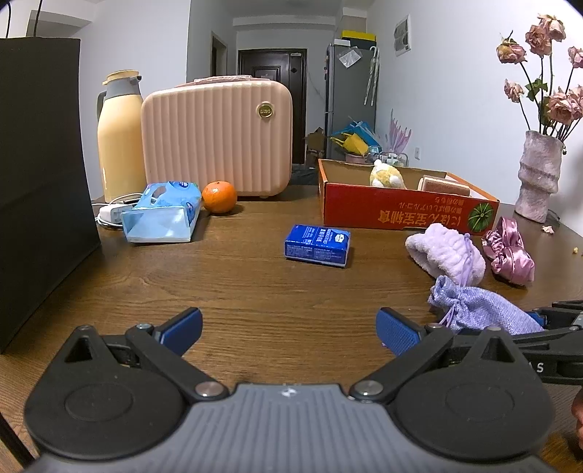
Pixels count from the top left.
what depth is point column 253, row 313 at 9.6 in
What's the range from the camera to point column 75, row 142? 10.6 in
Quick one: point column 335, row 63 or point column 418, row 126, which is farther out from the camera? point column 335, row 63
In this picture, how far from the camera is point column 226, row 283? 11.2 in
What's the distance from my viewpoint to point column 327, row 35? 141.7 in
